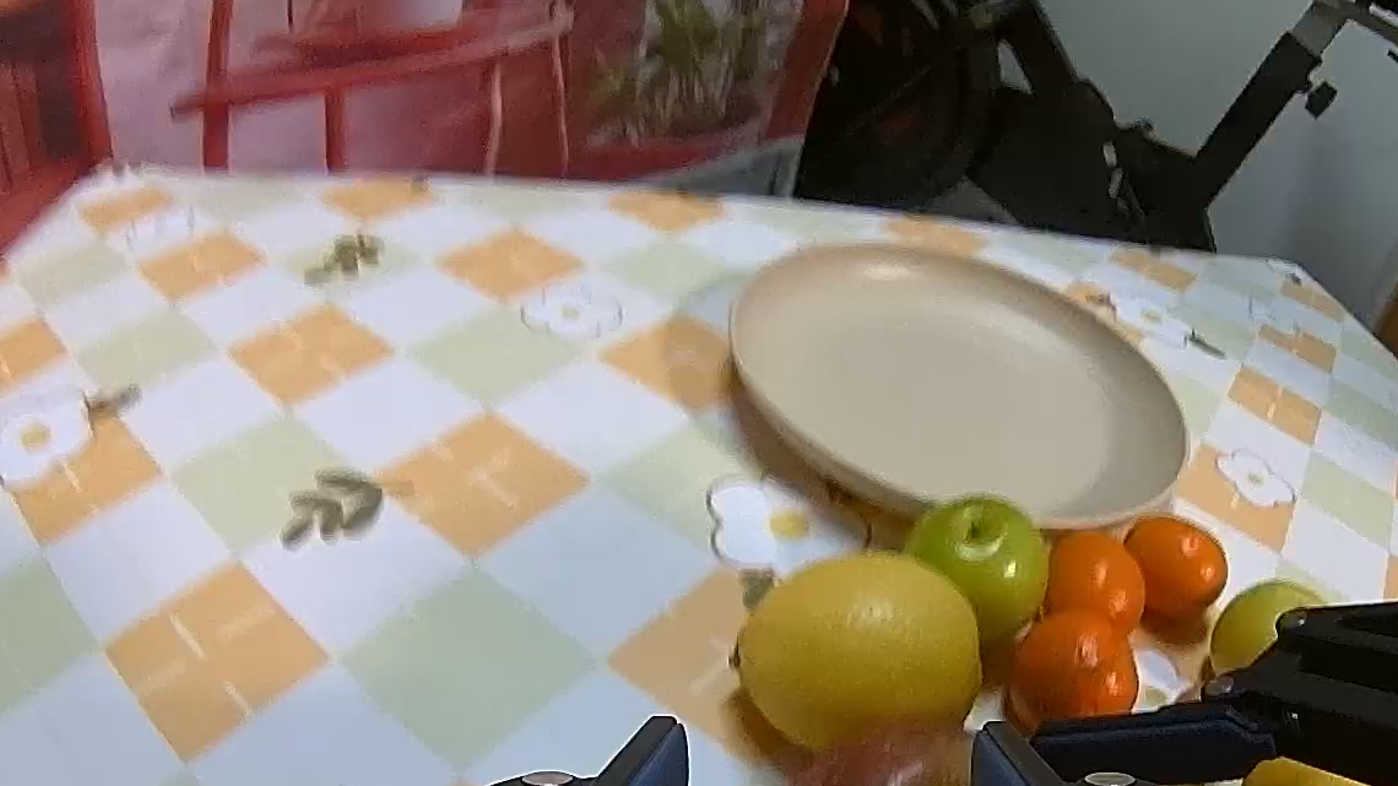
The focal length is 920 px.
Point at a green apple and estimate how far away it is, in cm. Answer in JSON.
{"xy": [979, 553], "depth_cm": 26.2}
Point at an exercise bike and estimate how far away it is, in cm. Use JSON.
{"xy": [1036, 47], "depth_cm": 118.7}
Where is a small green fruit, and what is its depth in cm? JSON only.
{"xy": [1255, 619], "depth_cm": 27.9}
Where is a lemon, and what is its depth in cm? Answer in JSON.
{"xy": [863, 645], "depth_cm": 21.9}
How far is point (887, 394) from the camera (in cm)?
37.5
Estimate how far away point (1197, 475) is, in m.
0.395
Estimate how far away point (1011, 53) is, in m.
1.243
